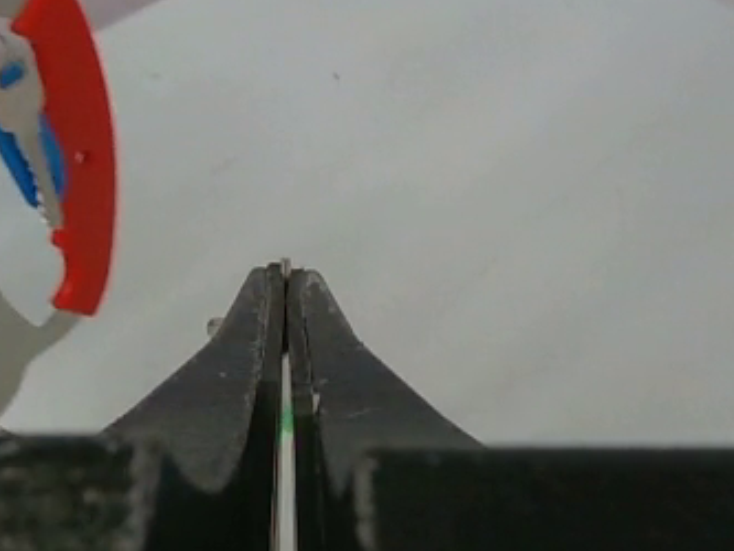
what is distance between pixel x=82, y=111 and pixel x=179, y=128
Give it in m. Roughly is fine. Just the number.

0.43

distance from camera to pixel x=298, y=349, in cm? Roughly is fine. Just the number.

11

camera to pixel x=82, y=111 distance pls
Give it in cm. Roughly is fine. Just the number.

24

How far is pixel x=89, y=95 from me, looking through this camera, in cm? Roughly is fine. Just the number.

24

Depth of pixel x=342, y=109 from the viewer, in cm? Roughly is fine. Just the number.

65

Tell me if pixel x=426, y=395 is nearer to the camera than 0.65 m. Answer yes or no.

yes

